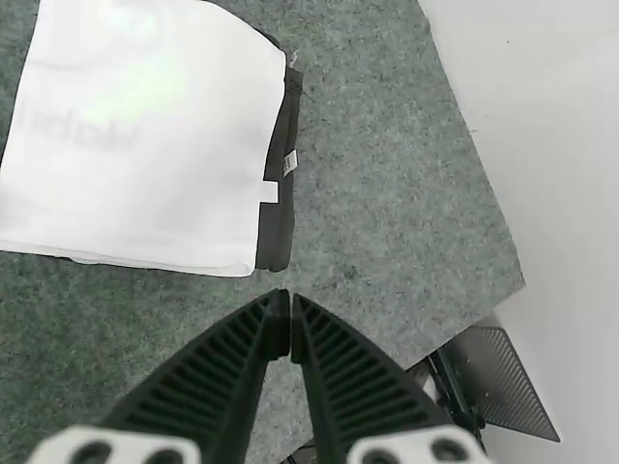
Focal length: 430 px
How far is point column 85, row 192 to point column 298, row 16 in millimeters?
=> 246mm
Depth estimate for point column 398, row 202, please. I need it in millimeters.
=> 410mm
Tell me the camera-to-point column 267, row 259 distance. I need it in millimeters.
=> 291mm
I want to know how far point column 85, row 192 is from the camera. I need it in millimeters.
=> 245mm
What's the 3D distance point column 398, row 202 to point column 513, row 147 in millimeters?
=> 132mm
